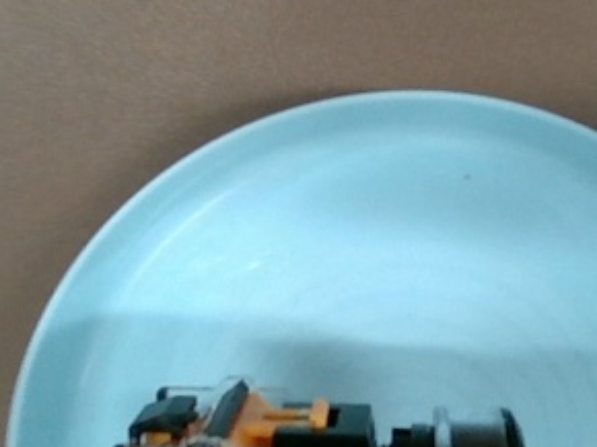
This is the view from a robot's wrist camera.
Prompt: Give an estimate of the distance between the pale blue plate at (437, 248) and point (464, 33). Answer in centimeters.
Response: 5.1 centimeters

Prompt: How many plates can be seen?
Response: One

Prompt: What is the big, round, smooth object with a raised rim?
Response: It is a light blue plate.

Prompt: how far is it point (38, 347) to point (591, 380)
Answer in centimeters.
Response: 13.1 centimeters

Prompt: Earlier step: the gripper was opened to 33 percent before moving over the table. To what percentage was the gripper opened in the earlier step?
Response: 33 percent

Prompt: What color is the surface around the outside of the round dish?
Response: Brown

